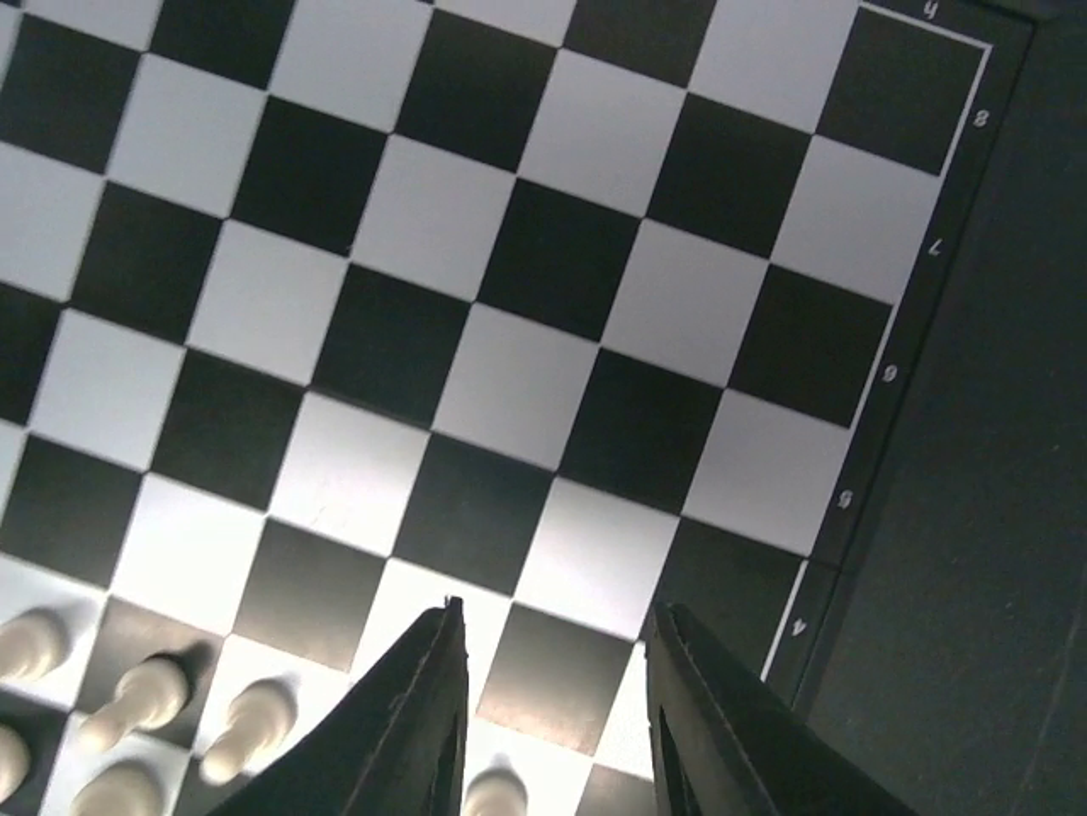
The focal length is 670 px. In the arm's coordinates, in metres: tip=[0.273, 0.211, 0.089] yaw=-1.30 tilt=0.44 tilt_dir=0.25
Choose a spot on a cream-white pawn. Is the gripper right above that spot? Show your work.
Cream-white pawn: pixel (31, 638)
Where the gripper would land: (551, 546)
Error right in the image ~ -0.124 m
Error up in the image ~ -0.022 m
Image right, in the arm's axes = (cos(yaw), sin(yaw)) = (cos(-1.30), sin(-1.30)) = (0.267, -0.964)
Image up, in the arm's axes = (-sin(yaw), cos(yaw)) = (0.964, 0.267)
Move = error right * image right + error up * image up = -0.124 * (0.267, -0.964) + (-0.022) * (0.964, 0.267) = (-0.054, 0.114) m
Target = tip + move = (0.273, 0.211) + (-0.054, 0.114) = (0.219, 0.325) m
Length of the move = sqrt((-0.054)**2 + 0.114**2) = 0.126 m
Lined up (within 0.02 m)? 0.126 >= 0.02, so no
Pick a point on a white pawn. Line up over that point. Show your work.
White pawn: pixel (262, 713)
Where the gripper would land: (551, 546)
Error right in the image ~ -0.070 m
Error up in the image ~ -0.040 m
Image right, in the arm's axes = (cos(yaw), sin(yaw)) = (cos(-1.30), sin(-1.30)) = (0.267, -0.964)
Image up, in the arm's axes = (-sin(yaw), cos(yaw)) = (0.964, 0.267)
Move = error right * image right + error up * image up = -0.070 * (0.267, -0.964) + (-0.040) * (0.964, 0.267) = (-0.057, 0.057) m
Target = tip + move = (0.273, 0.211) + (-0.057, 0.057) = (0.216, 0.268) m
Length of the move = sqrt((-0.057)**2 + 0.057**2) = 0.081 m
Lined up before the move (within 0.02 m)? 0.081 >= 0.02, so no
